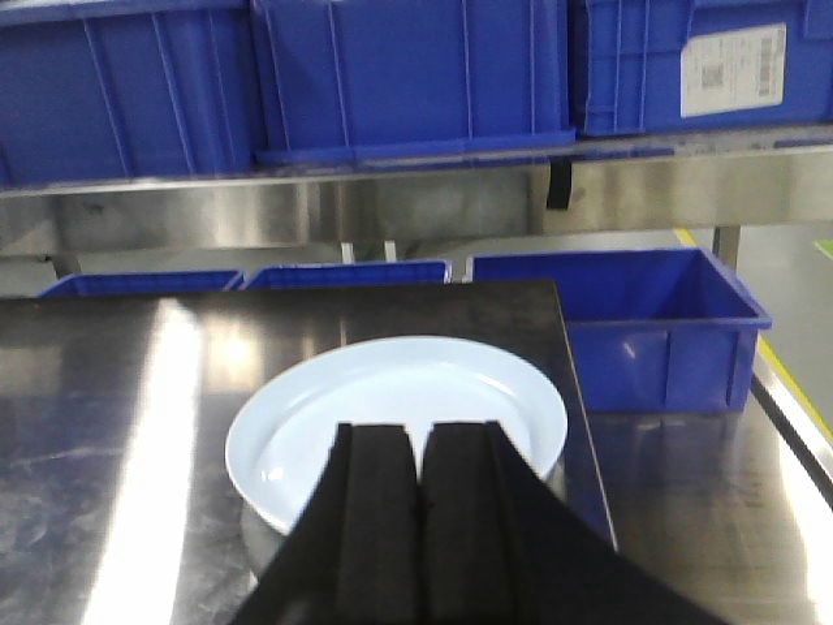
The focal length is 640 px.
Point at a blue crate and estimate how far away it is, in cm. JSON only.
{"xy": [664, 324], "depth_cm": 103.6}
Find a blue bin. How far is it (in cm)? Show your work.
Pixel: (368, 78)
Opposite edges: (260, 82), (564, 70)
Size in the image = sqrt((564 - 260)**2 + (82 - 70)**2) = 304 px
Real size ~ 32.9 cm
Distance from the camera = focal length * real size / size in the image = 640 * 32.9 / 304 = 69.3 cm
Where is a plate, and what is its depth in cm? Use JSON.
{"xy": [418, 383], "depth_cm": 41.9}
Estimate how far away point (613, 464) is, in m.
0.99
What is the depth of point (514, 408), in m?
0.38
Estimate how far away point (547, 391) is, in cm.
37.1
